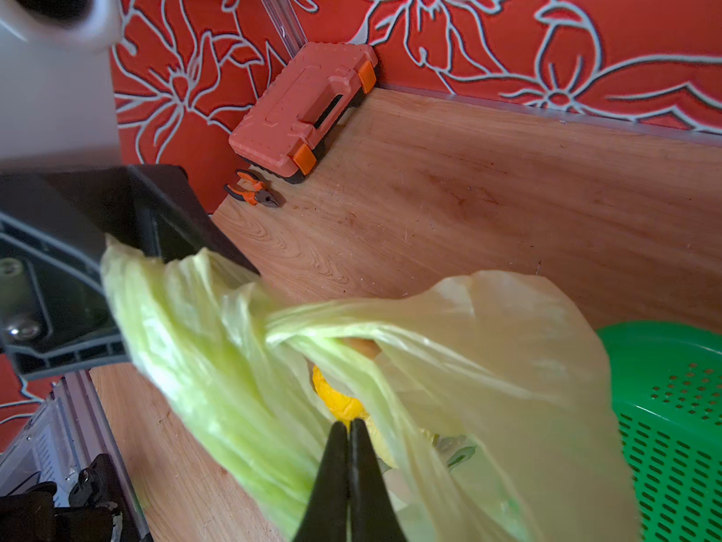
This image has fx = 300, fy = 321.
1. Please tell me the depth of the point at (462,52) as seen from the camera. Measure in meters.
Depth: 0.452 m.
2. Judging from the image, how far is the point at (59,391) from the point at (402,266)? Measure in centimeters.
67.4 cm or so.
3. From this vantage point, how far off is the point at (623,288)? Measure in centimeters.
Around 31.1 cm.
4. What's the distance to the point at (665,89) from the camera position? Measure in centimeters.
Its depth is about 34.8 cm.
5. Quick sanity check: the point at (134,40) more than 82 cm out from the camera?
No
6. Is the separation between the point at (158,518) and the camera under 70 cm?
Yes
